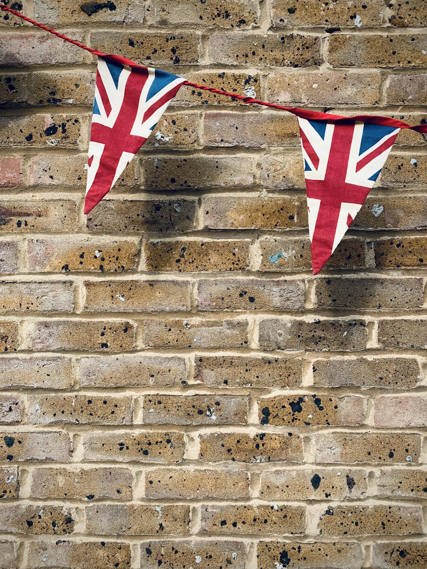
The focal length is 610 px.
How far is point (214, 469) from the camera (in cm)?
121.4
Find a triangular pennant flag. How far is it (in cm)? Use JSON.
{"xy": [123, 119], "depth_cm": 102.3}
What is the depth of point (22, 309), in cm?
120.7
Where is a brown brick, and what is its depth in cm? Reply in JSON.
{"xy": [264, 49], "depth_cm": 118.8}
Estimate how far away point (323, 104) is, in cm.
119.2
